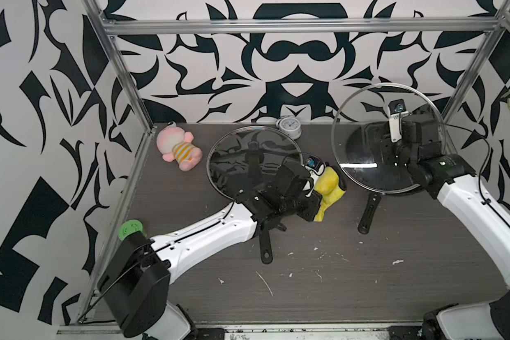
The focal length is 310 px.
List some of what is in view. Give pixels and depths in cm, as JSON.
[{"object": "pink plush toy", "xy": [176, 144], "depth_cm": 108.0}]
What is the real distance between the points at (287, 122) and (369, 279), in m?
0.61
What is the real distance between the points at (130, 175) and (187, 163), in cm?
25.2
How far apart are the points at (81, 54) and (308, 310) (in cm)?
94.0
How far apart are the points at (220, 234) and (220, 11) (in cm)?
69.9
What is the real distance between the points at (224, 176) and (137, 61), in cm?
50.0
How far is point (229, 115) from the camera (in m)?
1.25
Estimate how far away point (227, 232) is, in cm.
52.5
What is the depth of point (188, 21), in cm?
95.2
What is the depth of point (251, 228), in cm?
55.6
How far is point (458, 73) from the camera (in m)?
1.12
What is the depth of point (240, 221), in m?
0.55
